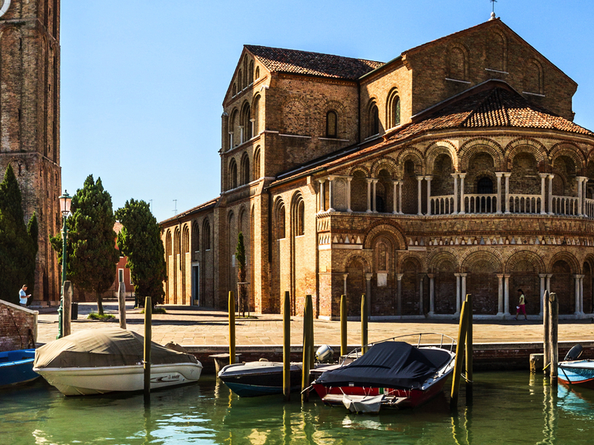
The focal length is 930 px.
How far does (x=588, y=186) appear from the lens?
35784mm

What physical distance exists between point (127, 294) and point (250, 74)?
11.8m

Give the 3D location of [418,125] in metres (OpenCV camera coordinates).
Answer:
(4.77, -3.81, 36.26)

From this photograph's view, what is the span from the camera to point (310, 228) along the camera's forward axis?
114ft

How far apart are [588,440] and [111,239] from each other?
74.3 feet

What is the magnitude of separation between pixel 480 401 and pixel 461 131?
15620mm

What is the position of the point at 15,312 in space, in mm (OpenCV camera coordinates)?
(-6899, 2183, 23440)

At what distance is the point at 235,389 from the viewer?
799 inches

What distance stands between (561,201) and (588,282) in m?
3.68

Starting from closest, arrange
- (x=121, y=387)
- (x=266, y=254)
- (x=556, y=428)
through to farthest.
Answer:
(x=556, y=428), (x=121, y=387), (x=266, y=254)

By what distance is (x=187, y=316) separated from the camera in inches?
1477

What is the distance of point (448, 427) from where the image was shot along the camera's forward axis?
16.8 metres

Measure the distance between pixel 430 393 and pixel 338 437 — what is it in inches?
129

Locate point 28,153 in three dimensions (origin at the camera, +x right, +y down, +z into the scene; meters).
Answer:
(-11.78, -3.07, 41.50)

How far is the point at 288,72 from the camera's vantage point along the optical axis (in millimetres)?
40759

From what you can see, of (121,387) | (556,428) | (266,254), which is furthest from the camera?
(266,254)

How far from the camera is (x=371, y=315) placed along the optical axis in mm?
33861

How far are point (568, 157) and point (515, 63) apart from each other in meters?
7.21

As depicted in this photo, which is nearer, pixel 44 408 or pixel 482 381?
pixel 44 408

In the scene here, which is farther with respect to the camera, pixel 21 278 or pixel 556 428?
pixel 21 278

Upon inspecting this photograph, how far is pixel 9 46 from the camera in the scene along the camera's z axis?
41909 mm

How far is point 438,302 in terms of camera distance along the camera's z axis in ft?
114

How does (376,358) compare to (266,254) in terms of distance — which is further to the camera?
(266,254)
